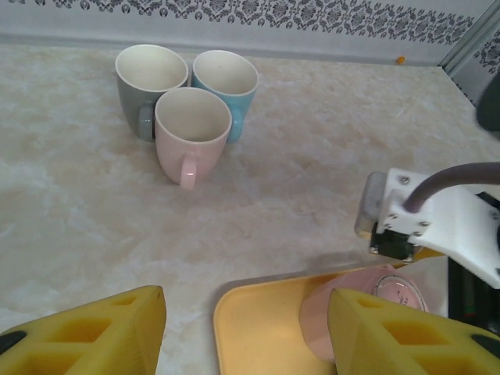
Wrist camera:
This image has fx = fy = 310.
To increase the gap between the grey mug located at column 148, row 78 and the light blue mug located at column 225, row 82 by moving only the grey mug located at column 148, row 78, do I sweep it left or right in the image?
Left.

In the camera image, which one lacks the other on its right side: the light blue mug located at column 225, row 82 or the grey mug located at column 148, row 78?
The light blue mug.

